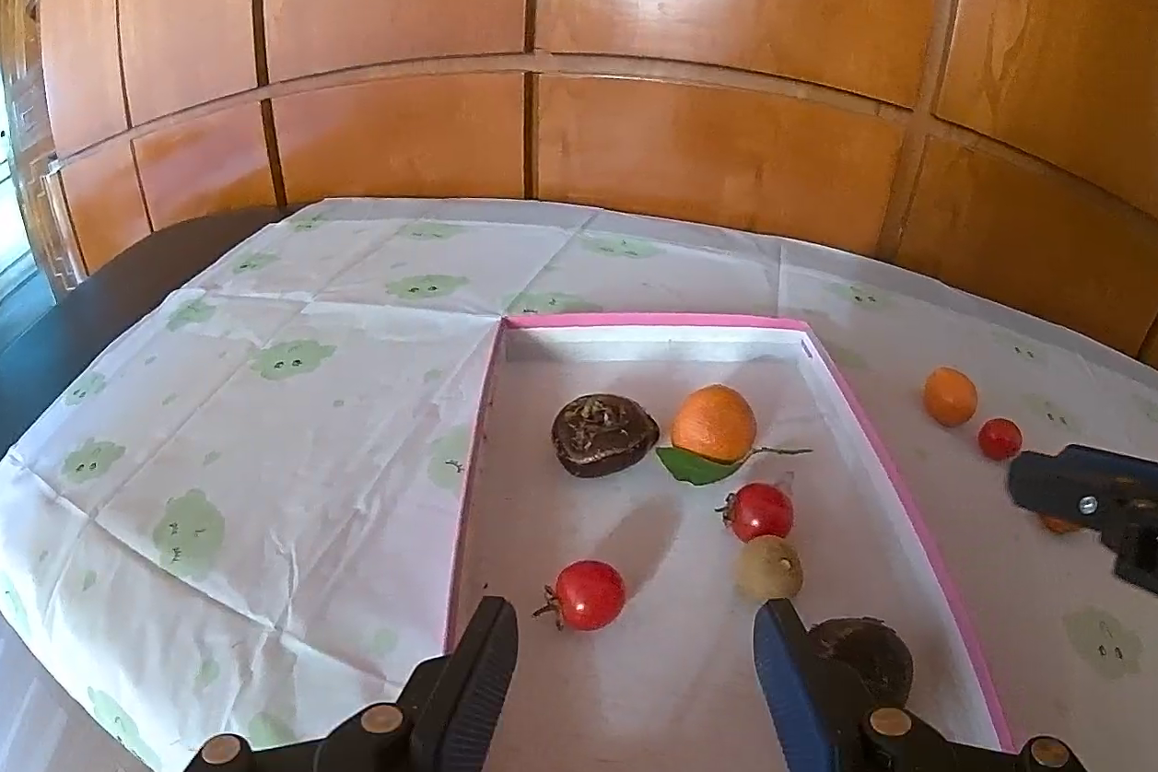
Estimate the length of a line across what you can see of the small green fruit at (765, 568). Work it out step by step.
Real size ≈ 2.6 cm
Endpoints: (735, 568), (801, 568)
Size in the image = 801 − 735 = 66 px
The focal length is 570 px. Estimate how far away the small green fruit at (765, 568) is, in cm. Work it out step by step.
Depth = focal length × real size / size in the image = 570 × 2.6 / 66 = 22.5 cm
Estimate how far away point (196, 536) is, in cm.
22.4
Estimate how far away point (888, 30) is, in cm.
36.9
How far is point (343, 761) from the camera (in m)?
0.063
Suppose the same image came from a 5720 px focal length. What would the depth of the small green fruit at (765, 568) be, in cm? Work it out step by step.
Depth = focal length × real size / size in the image = 5720 × 2.6 / 66 = 225.3 cm
